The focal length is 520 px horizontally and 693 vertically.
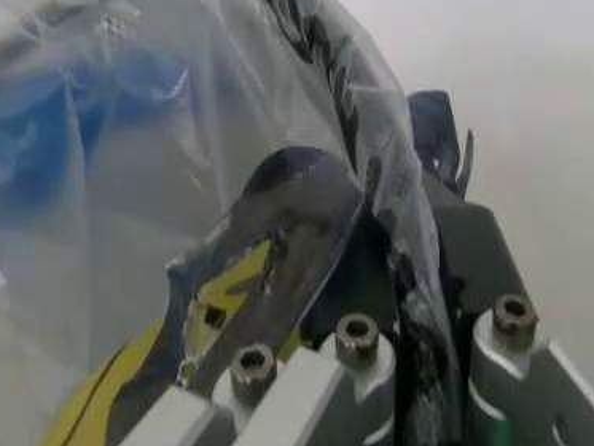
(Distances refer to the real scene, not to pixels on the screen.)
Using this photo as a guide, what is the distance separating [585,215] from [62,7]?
37.5cm

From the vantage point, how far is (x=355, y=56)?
0.376ft

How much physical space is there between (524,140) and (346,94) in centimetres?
29.7

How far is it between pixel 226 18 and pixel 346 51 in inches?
1.72

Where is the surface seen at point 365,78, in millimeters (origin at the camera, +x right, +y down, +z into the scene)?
(15, -24, 112)

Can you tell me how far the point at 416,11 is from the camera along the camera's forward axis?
0.337m

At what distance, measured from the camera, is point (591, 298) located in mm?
414

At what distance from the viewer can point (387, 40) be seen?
0.344 metres

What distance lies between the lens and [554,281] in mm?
409

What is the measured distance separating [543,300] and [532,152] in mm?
103

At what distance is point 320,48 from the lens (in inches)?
4.77

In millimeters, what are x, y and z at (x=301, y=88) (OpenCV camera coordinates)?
(1, -27, 137)

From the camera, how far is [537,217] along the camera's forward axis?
1.274ft

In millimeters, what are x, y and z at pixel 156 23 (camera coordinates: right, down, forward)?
(-42, -45, 155)

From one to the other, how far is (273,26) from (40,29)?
0.267 ft

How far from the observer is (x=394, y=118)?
108mm

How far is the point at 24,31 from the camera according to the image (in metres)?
0.166

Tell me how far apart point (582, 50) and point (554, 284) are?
0.145 meters
